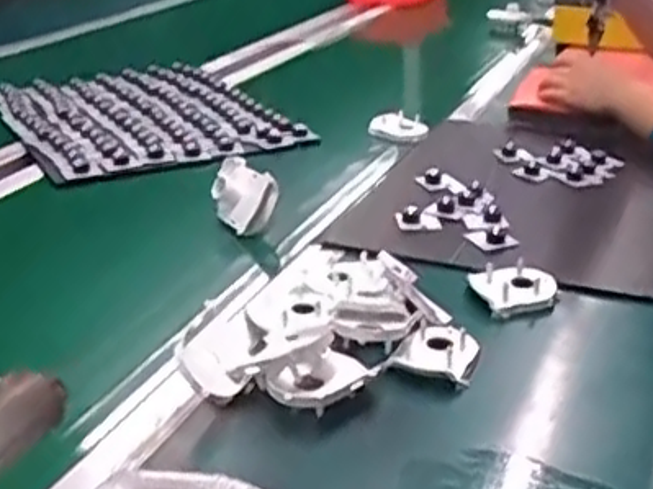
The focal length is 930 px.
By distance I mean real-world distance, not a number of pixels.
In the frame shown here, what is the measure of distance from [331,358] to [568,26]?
1105 mm

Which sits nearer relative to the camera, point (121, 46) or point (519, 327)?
point (519, 327)

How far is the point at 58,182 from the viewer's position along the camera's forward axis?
1139 mm

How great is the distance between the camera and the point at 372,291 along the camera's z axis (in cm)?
82.3

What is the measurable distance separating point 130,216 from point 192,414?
0.41 metres

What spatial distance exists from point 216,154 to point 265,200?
0.23 metres

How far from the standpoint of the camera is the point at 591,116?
4.072 ft

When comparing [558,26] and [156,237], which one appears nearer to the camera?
[156,237]

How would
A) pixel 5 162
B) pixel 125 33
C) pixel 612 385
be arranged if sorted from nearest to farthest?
pixel 612 385 → pixel 5 162 → pixel 125 33

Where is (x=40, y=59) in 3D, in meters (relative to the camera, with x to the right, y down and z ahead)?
(-0.485, -0.315, 1.619)

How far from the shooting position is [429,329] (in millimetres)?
788

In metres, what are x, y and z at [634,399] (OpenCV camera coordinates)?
(0.250, 0.127, 0.739)

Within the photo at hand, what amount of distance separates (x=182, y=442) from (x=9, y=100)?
786 mm

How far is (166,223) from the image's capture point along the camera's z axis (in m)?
1.07

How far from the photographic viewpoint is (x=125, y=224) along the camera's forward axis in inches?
42.75

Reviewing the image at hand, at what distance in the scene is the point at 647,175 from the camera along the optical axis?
3.811 feet

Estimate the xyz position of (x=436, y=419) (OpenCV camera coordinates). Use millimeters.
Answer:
(84, 134, 709)

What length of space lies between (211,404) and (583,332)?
33.1 cm

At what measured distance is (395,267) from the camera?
0.80m

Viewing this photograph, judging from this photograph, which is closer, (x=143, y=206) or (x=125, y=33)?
(x=143, y=206)

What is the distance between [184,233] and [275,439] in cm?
42.0

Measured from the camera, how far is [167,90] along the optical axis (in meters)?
1.40

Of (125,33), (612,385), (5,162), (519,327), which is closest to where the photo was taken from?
(612,385)
